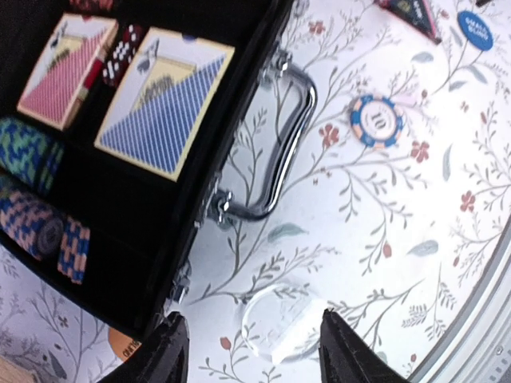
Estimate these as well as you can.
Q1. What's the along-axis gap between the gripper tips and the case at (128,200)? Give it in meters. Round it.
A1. About 0.08m along the axis.

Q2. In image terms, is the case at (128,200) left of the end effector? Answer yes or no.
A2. yes

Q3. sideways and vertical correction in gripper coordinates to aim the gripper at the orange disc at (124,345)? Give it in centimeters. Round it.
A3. It's 10cm left and 10cm down.

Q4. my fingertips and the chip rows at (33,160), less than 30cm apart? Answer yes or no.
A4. yes

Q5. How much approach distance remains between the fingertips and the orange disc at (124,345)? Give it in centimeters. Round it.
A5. About 4cm along the axis.

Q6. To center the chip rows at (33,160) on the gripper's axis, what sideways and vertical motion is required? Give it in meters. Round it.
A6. You'd move 0.15m left and 0.04m up.

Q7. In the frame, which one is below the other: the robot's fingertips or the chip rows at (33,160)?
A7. The robot's fingertips appear below the chip rows at (33,160) in the frame.

